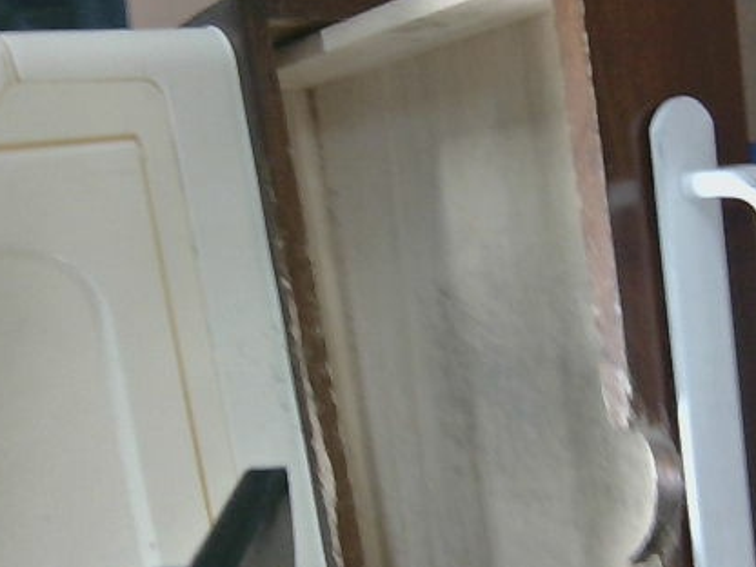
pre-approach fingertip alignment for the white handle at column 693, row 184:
1.7 in to the right, then 1.8 in up
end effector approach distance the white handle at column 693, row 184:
3.2 in
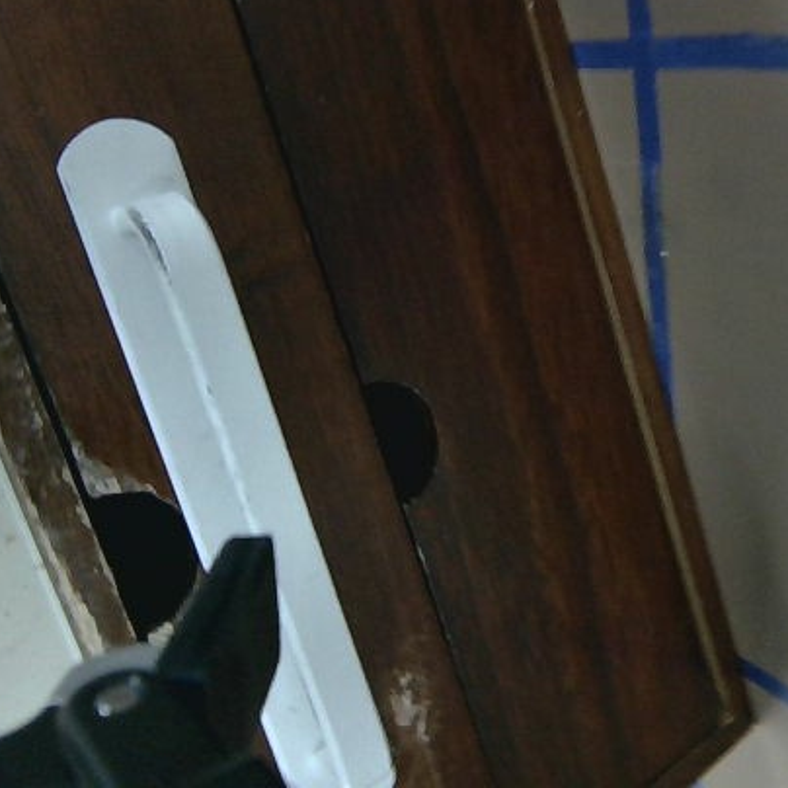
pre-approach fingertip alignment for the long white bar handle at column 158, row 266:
3.6 in to the left, then 1.4 in up
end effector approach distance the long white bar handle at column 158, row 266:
2.8 in
